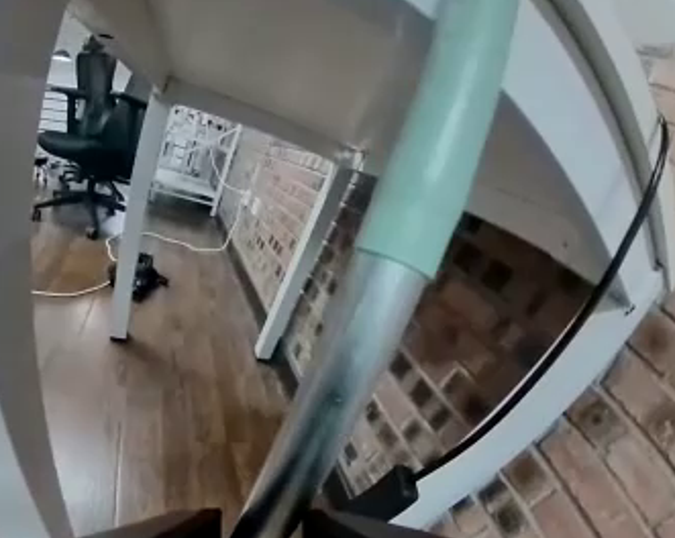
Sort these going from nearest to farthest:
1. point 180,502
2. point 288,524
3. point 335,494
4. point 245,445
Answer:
point 288,524 < point 180,502 < point 335,494 < point 245,445

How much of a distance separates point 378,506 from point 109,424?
0.680 meters

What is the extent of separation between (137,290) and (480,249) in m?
1.137

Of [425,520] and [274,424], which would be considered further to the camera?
[274,424]

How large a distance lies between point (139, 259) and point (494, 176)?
4.154 feet

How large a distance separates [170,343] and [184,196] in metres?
2.156

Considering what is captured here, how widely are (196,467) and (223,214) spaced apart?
2188mm

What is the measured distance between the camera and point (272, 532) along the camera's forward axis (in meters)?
0.072

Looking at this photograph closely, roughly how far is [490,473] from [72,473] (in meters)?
0.740

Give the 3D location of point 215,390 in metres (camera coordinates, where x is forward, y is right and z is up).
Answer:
(0.800, -0.353, -0.346)

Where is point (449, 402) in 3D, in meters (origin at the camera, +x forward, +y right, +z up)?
(0.508, 0.205, -0.220)

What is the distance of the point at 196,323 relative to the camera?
108.7 centimetres

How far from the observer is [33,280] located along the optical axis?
2.722 feet

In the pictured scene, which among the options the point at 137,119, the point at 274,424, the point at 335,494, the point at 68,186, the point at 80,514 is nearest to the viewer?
the point at 80,514

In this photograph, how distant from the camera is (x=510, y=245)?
1.705 feet

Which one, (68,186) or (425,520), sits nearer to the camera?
(425,520)

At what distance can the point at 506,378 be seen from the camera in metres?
0.449

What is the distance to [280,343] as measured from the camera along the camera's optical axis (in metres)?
1.070

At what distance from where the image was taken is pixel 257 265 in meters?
1.471

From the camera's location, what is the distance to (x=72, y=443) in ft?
1.384

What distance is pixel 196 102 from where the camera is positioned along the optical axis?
0.691 metres

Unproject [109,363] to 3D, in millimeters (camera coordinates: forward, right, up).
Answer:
(682, -637, -237)

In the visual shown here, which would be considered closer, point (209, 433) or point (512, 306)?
point (512, 306)
